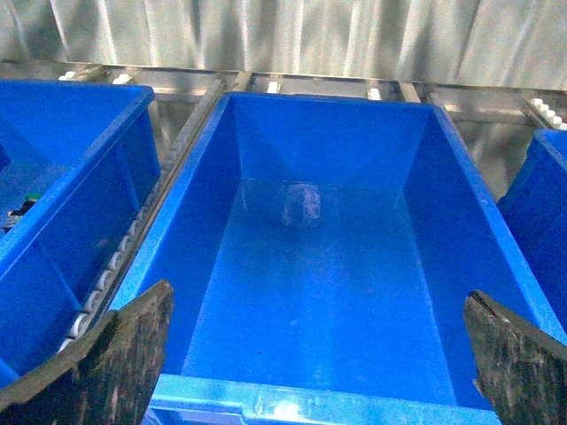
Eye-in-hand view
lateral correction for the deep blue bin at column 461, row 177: right
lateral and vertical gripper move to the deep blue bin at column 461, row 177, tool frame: 22 cm right, 11 cm down
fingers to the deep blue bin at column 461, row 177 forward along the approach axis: 34 cm
